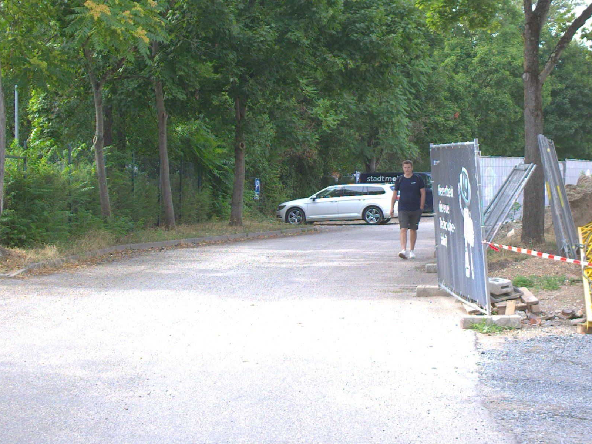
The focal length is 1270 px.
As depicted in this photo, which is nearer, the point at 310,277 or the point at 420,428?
the point at 420,428

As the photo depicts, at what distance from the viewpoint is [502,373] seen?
10391mm

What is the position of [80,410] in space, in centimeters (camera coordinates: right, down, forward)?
(-147, 128, 867)

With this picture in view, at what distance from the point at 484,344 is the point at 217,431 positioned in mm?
4733

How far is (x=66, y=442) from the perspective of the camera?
762 centimetres

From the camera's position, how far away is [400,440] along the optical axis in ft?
25.6

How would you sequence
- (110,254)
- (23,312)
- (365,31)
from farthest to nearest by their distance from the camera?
(365,31), (110,254), (23,312)

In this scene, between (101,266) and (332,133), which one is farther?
(332,133)

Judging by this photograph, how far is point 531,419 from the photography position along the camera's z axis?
8.57m

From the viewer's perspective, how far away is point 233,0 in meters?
29.1

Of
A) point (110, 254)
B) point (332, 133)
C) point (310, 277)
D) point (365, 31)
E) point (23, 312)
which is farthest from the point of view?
point (332, 133)

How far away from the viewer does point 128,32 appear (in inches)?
788

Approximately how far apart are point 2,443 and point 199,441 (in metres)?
1.17

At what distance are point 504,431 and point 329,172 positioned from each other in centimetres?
4446

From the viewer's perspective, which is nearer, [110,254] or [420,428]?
[420,428]

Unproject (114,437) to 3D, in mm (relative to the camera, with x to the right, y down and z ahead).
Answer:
(-1118, 1321, 7815)

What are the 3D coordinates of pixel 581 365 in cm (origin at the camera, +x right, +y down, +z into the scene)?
(243, 121, 1084)

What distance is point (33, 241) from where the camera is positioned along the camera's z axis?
22.6 m

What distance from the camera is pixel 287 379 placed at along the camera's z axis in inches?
399

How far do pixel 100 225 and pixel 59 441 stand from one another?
1849cm

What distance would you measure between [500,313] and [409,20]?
2138 cm

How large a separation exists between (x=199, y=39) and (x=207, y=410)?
74.3ft

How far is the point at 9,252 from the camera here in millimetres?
20199
